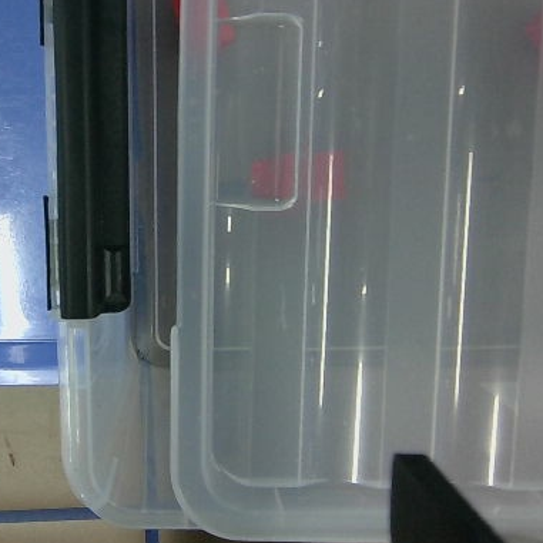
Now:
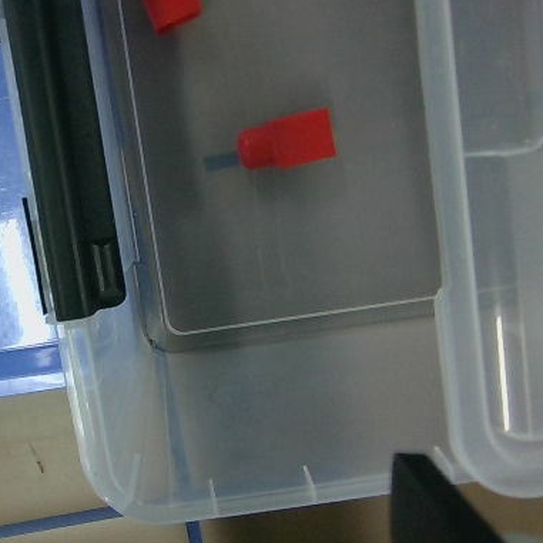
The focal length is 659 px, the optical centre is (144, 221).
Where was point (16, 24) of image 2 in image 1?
[63, 32]
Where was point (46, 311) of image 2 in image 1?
[50, 307]
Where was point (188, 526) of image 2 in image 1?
[147, 534]
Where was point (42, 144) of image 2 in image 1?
[71, 148]
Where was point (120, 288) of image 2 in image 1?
[125, 295]
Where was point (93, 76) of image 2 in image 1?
[128, 90]
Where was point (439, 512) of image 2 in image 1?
on the gripper
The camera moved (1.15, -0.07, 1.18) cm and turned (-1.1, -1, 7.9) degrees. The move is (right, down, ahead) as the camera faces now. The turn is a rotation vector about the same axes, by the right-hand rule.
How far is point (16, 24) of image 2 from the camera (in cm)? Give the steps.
Match in image 1: (63, 32)
Lens distortion: small
With the camera's turn undone = (63, 32) rotated by (1.1, 1, -7.9) degrees = (48, 31)
Disparity in x = 48 − 16 = 32 px
Pixels from centre = 48 − 144 = -96 px
Depth = (focal length × move right − pixels from centre × move ahead) / disparity = (659 × 1.15 − (-96) × 1.18) / 32 = (757.85 − (-113.28)) / 32 = 871.13 / 32 = 27.2 cm
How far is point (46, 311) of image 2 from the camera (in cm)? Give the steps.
Match in image 1: (50, 307)
Lens distortion: small
With the camera's turn undone = (50, 307) rotated by (1.1, 1, -7.9) degrees = (74, 305)
Disparity in x = 74 − 46 = 28 px
Pixels from centre = 74 − 144 = -70 px
Depth = (focal length × move right − pixels from centre × move ahead) / disparity = (659 × 1.15 − (-70) × 1.18) / 28 = (757.85 − (-82.6)) / 28 = 840.45 / 28 = 30.0 cm
